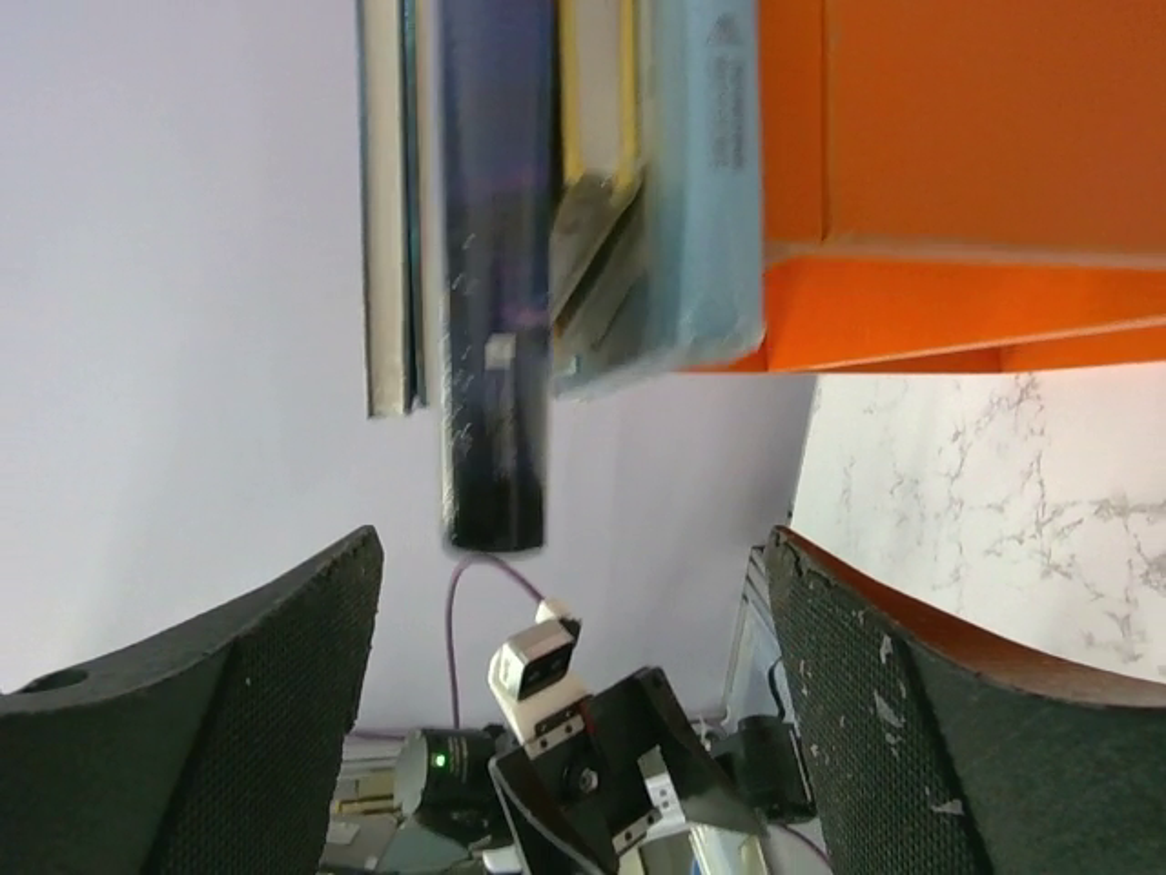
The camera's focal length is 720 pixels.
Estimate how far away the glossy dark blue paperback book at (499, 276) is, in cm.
10.8
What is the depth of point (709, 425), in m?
0.851
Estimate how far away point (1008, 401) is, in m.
0.506
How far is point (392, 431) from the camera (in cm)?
78.3
